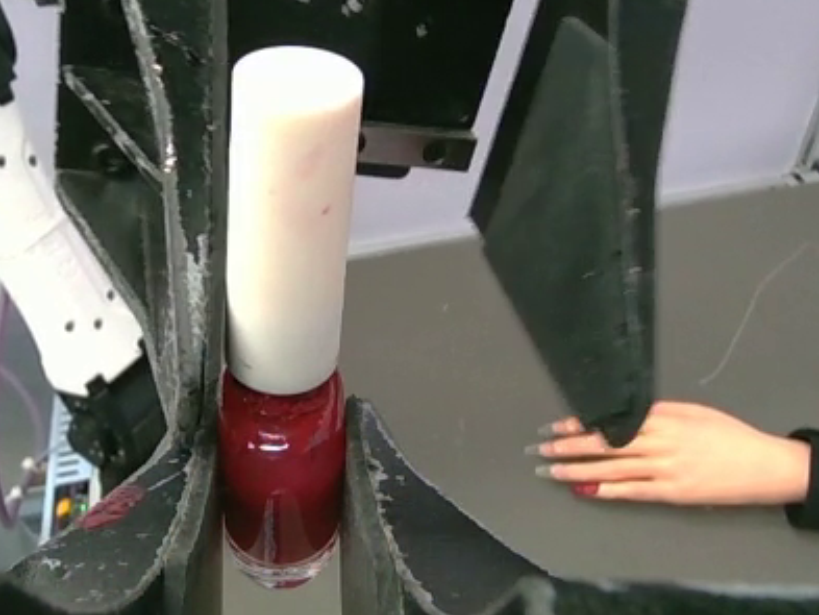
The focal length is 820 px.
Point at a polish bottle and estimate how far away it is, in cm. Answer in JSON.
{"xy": [296, 99], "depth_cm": 8.8}
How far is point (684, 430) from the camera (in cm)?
61.7
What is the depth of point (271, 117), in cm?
8.9
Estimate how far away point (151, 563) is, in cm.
8.2
